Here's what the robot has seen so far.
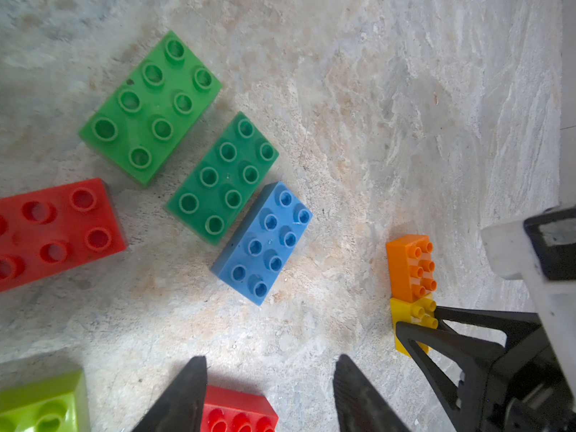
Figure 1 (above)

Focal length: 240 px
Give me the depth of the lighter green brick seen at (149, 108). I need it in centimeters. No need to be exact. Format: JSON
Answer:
{"result_cm": 11}
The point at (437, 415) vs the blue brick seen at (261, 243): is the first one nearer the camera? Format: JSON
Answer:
{"result": false}
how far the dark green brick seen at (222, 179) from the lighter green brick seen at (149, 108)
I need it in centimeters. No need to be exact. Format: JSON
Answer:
{"result_cm": 4}
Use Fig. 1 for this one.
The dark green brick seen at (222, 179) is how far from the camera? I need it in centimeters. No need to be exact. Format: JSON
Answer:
{"result_cm": 12}
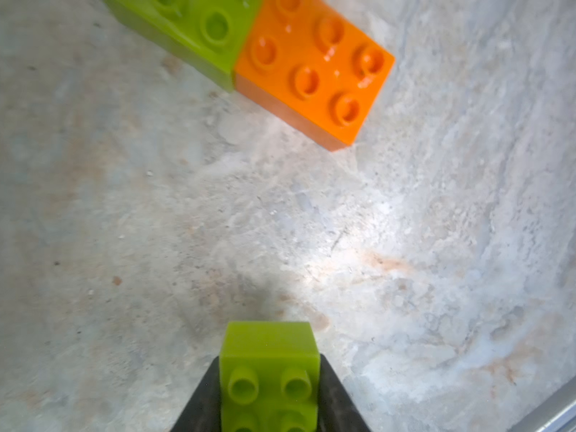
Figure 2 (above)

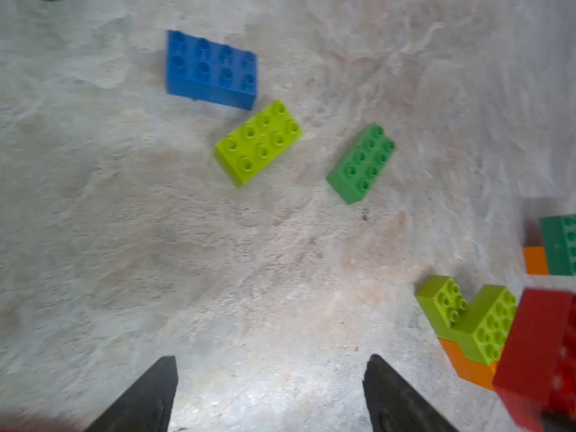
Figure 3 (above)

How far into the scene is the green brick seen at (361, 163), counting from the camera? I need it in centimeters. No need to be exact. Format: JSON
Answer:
{"result_cm": 21}
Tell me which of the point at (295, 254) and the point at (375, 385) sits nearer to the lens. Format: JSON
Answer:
{"result": "point at (375, 385)"}
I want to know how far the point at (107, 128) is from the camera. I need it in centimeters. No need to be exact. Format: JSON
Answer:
{"result_cm": 15}
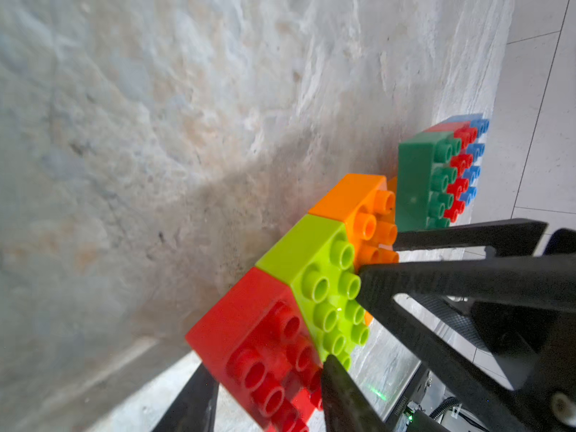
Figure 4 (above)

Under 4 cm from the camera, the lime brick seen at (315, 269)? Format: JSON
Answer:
{"result": false}
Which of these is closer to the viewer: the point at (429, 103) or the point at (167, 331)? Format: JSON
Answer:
{"result": "point at (167, 331)"}
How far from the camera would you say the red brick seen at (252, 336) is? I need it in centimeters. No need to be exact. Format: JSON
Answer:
{"result_cm": 7}
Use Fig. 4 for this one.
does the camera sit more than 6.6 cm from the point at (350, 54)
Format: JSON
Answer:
{"result": true}
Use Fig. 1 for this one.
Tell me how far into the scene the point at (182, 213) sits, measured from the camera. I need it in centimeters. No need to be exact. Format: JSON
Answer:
{"result_cm": 11}
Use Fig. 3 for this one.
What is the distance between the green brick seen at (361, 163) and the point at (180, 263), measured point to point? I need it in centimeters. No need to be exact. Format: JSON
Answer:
{"result_cm": 16}
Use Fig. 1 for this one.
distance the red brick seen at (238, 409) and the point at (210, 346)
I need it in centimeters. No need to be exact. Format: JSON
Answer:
{"result_cm": 4}
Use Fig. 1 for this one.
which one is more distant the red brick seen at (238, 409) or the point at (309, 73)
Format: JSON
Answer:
{"result": "point at (309, 73)"}
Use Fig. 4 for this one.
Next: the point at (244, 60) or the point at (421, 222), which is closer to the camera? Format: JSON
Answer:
{"result": "point at (244, 60)"}
